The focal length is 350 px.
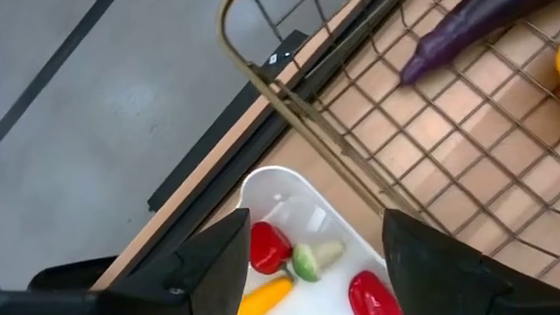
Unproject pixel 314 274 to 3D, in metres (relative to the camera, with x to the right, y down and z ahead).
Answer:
(0.023, 0.078, 0.229)

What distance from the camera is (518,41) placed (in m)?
0.239

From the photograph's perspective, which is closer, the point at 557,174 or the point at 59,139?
the point at 557,174

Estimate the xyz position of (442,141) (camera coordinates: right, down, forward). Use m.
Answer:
(0.116, -0.011, 0.243)

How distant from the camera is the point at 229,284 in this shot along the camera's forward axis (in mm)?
80

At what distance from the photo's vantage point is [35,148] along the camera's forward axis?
131.0 cm

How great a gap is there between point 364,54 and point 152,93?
107.8 cm

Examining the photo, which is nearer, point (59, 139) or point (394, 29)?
point (394, 29)

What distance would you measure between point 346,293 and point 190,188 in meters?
0.137

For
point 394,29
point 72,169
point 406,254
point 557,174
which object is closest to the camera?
point 406,254

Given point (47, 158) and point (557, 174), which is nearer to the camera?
point (557, 174)

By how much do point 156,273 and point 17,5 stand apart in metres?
1.786

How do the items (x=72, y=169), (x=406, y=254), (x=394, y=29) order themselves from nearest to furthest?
(x=406, y=254)
(x=394, y=29)
(x=72, y=169)

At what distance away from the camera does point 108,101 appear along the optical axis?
1251 millimetres

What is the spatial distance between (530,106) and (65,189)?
1.395m

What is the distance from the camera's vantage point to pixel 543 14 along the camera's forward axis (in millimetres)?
236

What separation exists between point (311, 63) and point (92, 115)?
1.223 meters

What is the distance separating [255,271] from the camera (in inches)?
9.90

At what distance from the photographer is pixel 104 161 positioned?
1.227 metres

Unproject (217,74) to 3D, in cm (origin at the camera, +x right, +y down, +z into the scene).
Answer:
(-20.4, -27.4, 115.6)

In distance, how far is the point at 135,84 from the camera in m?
1.230

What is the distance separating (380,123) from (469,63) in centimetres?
7.5

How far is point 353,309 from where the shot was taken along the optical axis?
0.729ft
